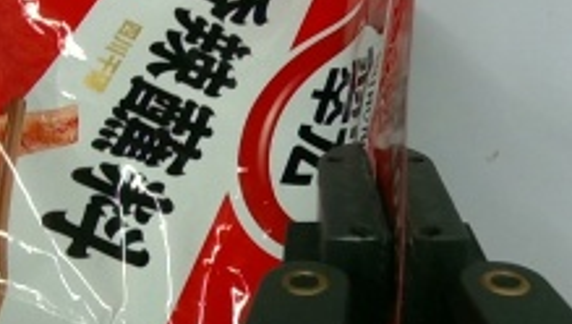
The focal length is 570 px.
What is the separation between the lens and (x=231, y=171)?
0.15 meters

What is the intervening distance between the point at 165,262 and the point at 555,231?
3.96 inches

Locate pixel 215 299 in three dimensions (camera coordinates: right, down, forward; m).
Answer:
(-0.016, 0.032, 0.133)

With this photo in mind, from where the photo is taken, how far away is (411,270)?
77 mm

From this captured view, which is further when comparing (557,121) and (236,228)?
(557,121)

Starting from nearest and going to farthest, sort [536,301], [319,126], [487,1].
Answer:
[536,301] → [319,126] → [487,1]

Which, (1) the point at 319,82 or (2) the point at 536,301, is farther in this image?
(1) the point at 319,82

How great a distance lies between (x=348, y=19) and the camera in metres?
0.18

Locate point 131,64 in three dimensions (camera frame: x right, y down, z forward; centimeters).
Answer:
(-4.4, -2.8, 16.6)

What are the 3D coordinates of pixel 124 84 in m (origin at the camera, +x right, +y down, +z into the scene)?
(-0.045, -0.022, 0.162)

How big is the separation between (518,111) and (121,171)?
116 mm

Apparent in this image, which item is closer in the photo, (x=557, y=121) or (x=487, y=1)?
(x=557, y=121)

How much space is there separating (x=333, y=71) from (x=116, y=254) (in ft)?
0.26

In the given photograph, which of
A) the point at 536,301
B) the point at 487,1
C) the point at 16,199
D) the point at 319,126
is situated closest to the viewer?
the point at 536,301

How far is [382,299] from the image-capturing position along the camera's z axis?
8.1cm

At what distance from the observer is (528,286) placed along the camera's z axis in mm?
69

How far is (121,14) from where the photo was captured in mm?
171

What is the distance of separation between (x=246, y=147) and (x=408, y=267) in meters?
0.09

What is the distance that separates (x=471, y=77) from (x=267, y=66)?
0.06 meters

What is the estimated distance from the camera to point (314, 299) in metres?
0.07

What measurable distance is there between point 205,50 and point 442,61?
0.07 metres

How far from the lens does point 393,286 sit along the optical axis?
0.267ft

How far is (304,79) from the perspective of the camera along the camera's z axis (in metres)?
0.17
